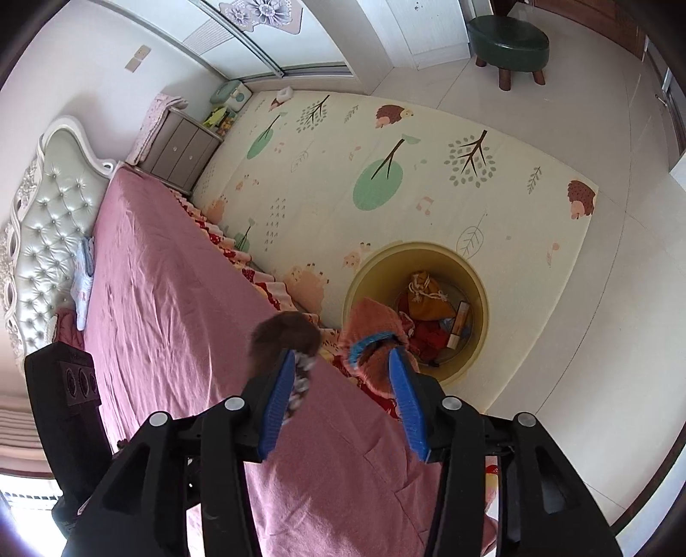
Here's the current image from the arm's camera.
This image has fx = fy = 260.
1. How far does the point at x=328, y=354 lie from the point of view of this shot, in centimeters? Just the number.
59.8
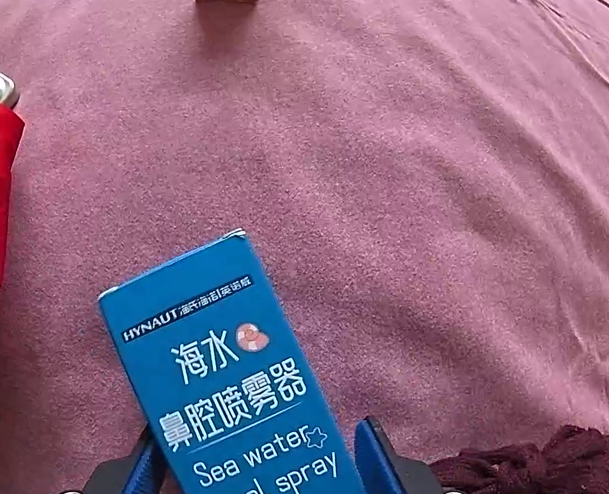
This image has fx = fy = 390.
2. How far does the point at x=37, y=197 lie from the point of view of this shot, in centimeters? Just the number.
14.9
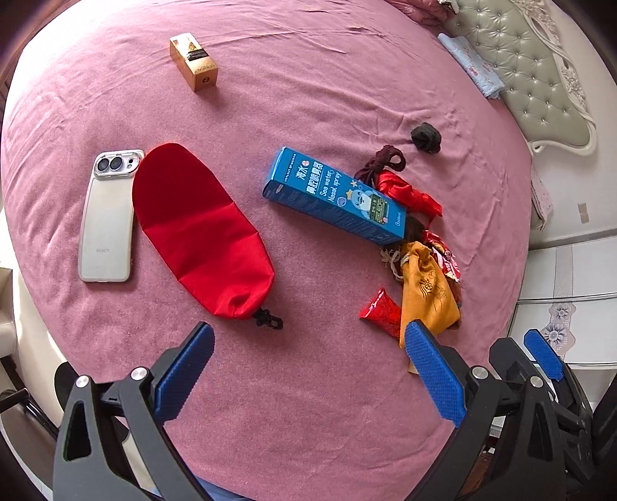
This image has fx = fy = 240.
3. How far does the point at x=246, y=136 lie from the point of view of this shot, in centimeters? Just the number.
26.5
